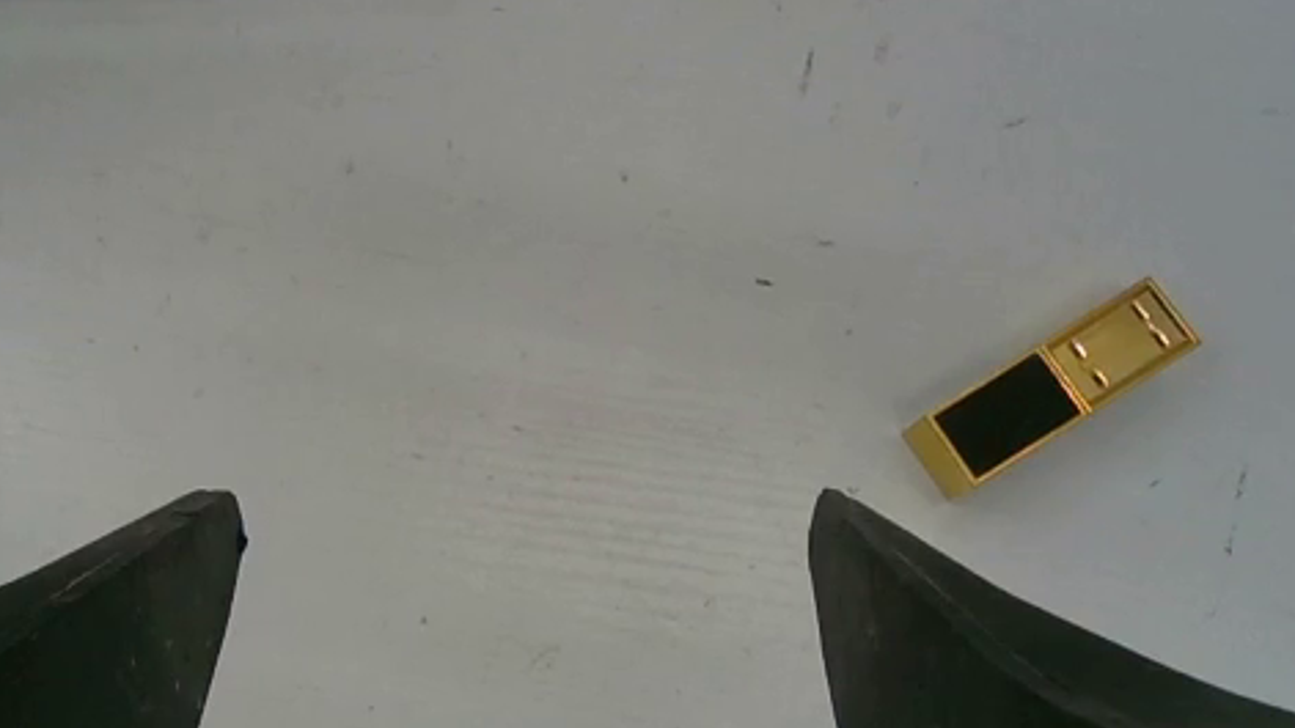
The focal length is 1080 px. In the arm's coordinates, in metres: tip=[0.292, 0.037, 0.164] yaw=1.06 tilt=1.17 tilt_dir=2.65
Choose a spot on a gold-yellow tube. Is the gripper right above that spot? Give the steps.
Gold-yellow tube: pixel (1054, 385)
Going straight down, the gripper lands at: (565, 616)
Error right in the picture ~ 0.127 m
Error up in the picture ~ 0.057 m
Picture right, in the arm's axes = (cos(yaw), sin(yaw)) = (cos(1.06), sin(1.06)) = (0.489, 0.872)
Picture up, in the arm's axes = (-sin(yaw), cos(yaw)) = (-0.872, 0.489)
Move = error right * picture right + error up * picture up = 0.127 * (0.489, 0.872) + 0.057 * (-0.872, 0.489) = (0.012, 0.139) m
Target = tip + move = (0.292, 0.037) + (0.012, 0.139) = (0.304, 0.176) m
Distance to move = sqrt(0.012**2 + 0.139**2) = 0.140 m
Lined up (within 0.02 m)? 0.140 >= 0.02, so no
